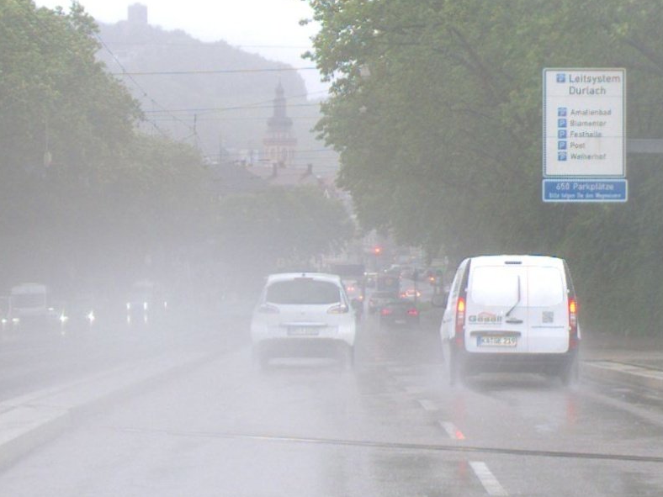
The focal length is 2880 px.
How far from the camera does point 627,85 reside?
66.3 meters

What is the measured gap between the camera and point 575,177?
66.3 metres

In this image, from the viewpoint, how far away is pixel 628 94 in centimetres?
6627

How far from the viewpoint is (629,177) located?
66229 millimetres

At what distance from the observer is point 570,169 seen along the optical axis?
2597 inches

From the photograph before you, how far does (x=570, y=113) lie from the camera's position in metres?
66.0
